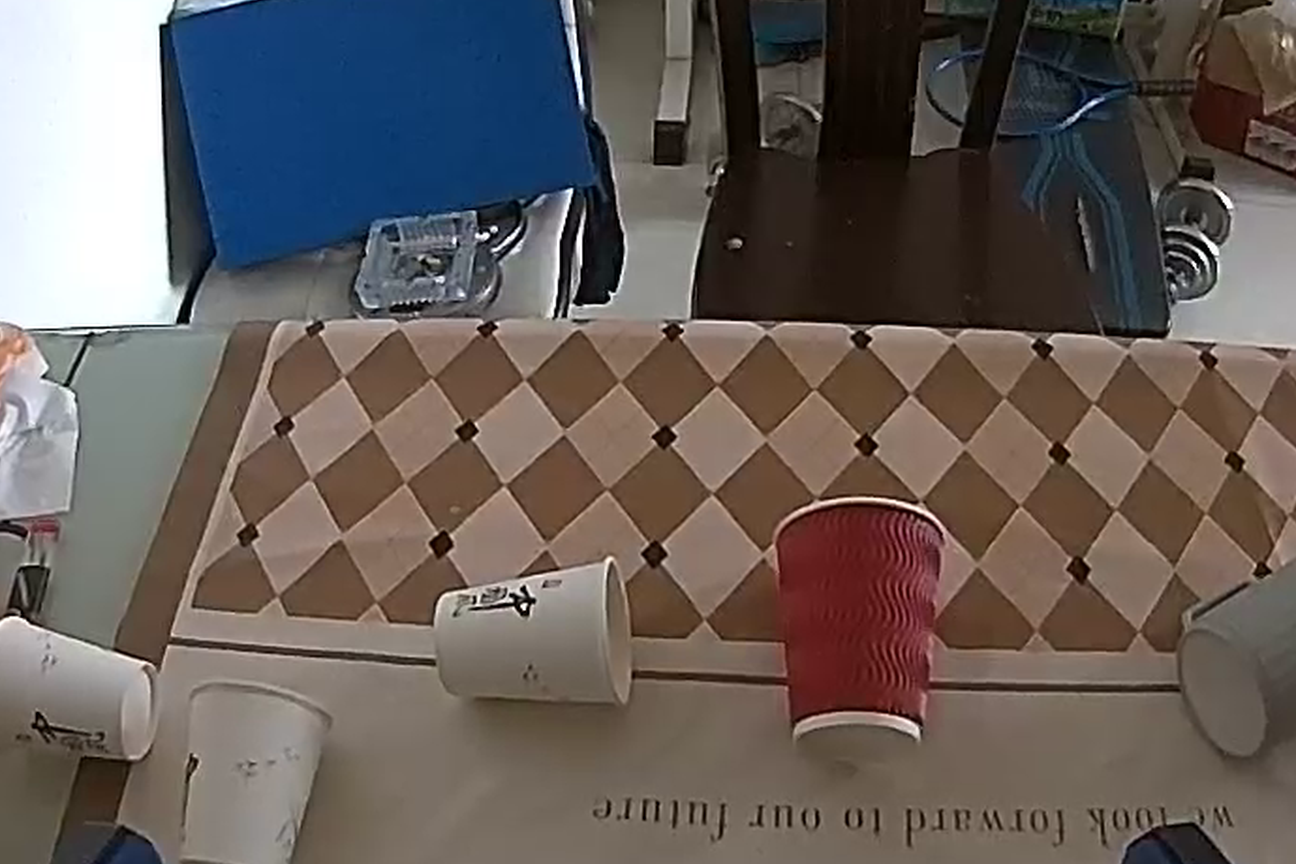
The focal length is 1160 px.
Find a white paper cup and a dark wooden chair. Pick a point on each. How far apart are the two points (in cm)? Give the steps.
White paper cup: at (538, 632), depth: about 55.4 cm
Dark wooden chair: at (891, 68), depth: about 130.0 cm
Offset across the image: about 68.0 cm
Depth offset = 130.0 - 55.4 = 74.6 cm
Total distance = sqrt(offset across the image^2 + depth offset^2) = sqrt(68.0^2 + 74.6^2) = 100.9 cm
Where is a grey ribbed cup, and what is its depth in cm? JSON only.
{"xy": [1285, 645], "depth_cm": 50.5}
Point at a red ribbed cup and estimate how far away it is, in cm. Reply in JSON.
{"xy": [863, 617], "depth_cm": 54.0}
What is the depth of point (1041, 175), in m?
1.756
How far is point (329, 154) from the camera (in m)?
1.212
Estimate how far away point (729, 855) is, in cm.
54.3
